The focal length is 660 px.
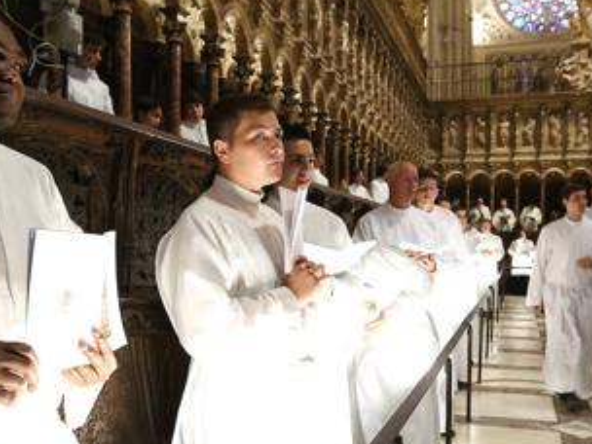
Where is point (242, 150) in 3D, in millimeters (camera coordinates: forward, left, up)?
(2194, 173, 227)

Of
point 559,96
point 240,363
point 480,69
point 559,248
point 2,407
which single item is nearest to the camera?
point 2,407

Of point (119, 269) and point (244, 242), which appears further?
point (119, 269)

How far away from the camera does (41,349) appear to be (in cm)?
119

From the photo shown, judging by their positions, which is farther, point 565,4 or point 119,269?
point 565,4

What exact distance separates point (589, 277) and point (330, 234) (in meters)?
3.97

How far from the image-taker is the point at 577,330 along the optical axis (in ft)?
19.0

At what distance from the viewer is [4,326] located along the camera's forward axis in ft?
4.35

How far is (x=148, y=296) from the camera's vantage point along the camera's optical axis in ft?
9.28

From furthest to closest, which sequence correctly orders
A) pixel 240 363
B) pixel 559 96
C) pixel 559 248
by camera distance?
pixel 559 96
pixel 559 248
pixel 240 363

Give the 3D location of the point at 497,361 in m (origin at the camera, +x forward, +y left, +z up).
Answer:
(8.03, -2.51, -1.74)

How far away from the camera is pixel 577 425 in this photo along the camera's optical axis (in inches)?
201

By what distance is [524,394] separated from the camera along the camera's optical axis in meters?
6.22

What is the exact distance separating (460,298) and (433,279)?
1452 mm

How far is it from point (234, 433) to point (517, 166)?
61.7 feet

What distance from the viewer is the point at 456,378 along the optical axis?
6772 mm

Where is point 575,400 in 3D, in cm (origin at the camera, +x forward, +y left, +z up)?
(567, -248, -158)

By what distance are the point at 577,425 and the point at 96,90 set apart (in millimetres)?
4561

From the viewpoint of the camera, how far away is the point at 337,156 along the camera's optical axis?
953 centimetres

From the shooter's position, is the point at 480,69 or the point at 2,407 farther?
the point at 480,69

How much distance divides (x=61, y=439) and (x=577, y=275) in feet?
18.9

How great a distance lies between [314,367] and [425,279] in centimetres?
162

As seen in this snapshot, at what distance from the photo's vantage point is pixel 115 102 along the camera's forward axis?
14.9 feet
